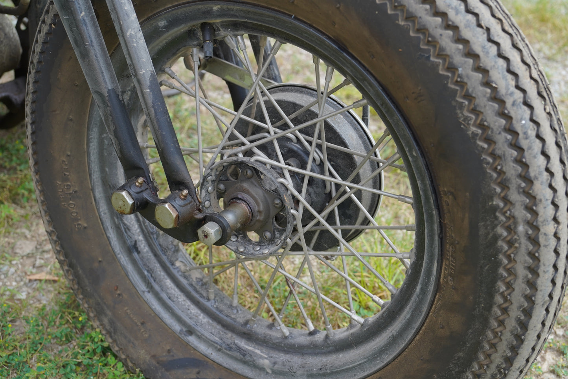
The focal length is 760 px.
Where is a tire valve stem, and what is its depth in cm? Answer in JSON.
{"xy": [208, 39], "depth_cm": 86.0}
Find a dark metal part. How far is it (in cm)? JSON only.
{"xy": [337, 159], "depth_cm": 94.7}
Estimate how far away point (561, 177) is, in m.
0.730
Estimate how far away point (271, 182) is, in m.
0.899
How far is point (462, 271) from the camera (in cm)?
75.9
